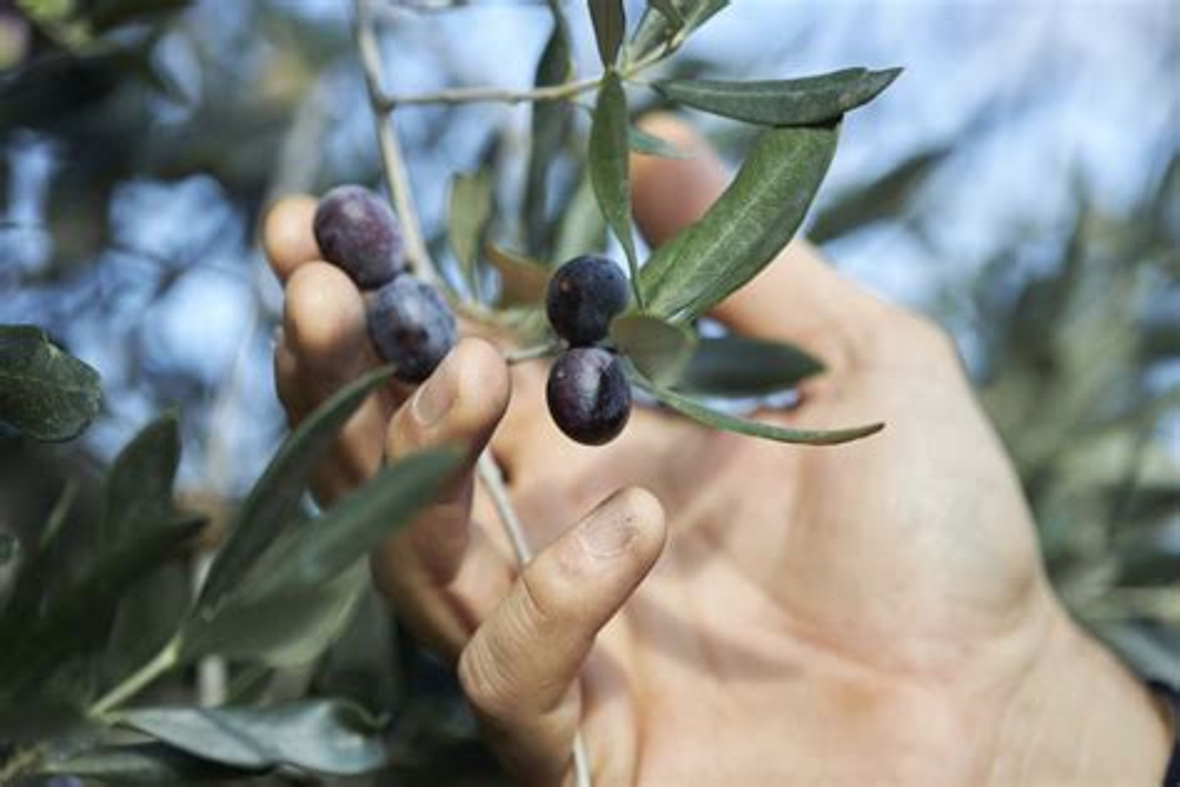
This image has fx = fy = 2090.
Set the gripper width for the olive stem @ (x=138, y=678): how wide is it? around 0.003 metres
What's the length of the vector from the olive stem @ (x=138, y=678) to the dark purple olive @ (x=359, y=235)? around 0.112 metres
From end to end, how long is the green leaf @ (x=317, y=571)? around 0.051 metres
How far does the narrow leaf @ (x=270, y=735) sit from the green leaf @ (x=317, y=571)? around 0.089 metres
Tell me the width of the dark purple olive @ (x=359, y=235) in the real world. around 0.017 metres
Report the longest visible dimension of the narrow leaf @ (x=270, y=735). around 0.048 metres
